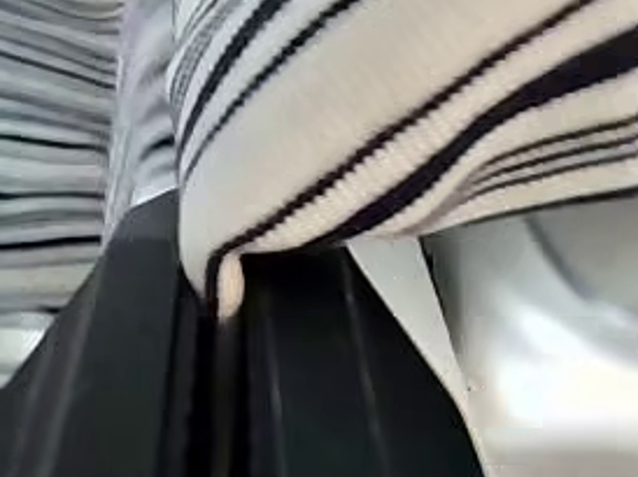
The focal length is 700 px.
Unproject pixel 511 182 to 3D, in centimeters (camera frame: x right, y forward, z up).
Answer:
(1.7, 6.6, 0.5)

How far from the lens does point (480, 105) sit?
0.195 ft

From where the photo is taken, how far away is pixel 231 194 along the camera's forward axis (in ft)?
0.21

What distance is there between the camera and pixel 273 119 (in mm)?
62

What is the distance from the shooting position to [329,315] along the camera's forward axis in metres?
0.06

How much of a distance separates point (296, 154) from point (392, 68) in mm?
11

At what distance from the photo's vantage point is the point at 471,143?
0.06 m

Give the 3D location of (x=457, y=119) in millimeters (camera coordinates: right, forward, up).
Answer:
(12, 60, 10)

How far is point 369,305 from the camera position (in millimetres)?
61

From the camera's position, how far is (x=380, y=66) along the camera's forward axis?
0.189ft

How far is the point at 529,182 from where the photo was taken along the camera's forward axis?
6.6cm

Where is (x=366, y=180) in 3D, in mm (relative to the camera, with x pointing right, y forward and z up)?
(4, 61, 5)

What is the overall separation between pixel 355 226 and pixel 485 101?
0.01 m

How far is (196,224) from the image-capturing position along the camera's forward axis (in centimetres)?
6.4
